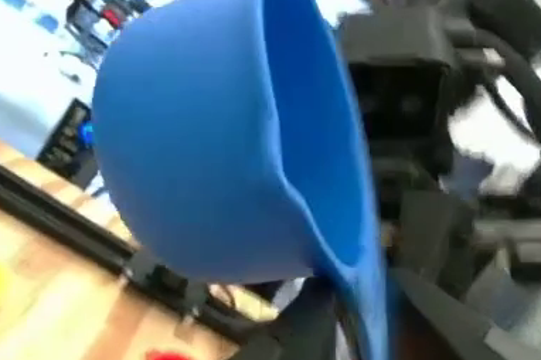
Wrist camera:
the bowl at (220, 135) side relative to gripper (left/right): left
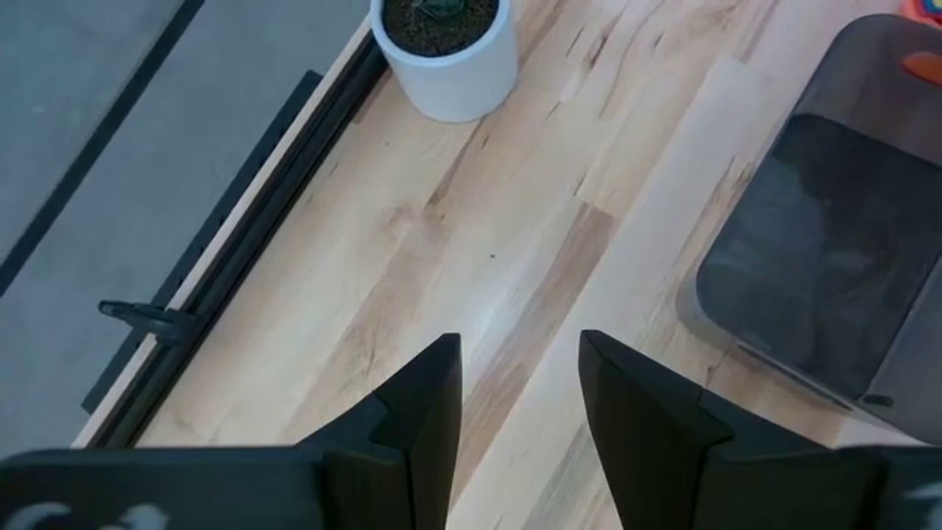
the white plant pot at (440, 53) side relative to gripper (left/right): left
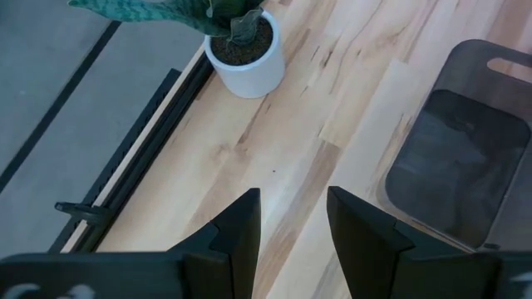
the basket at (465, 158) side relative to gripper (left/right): right
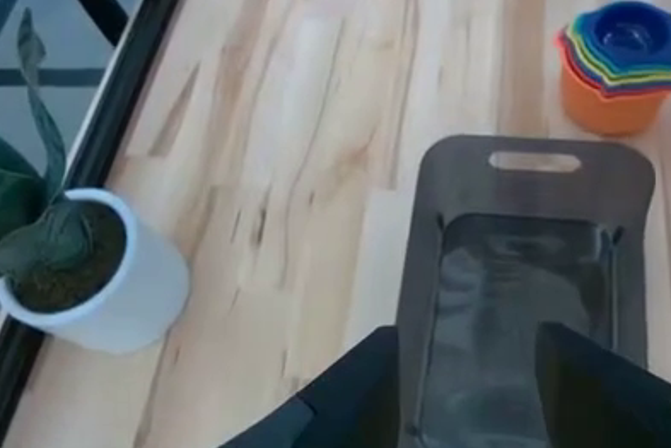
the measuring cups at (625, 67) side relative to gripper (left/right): right
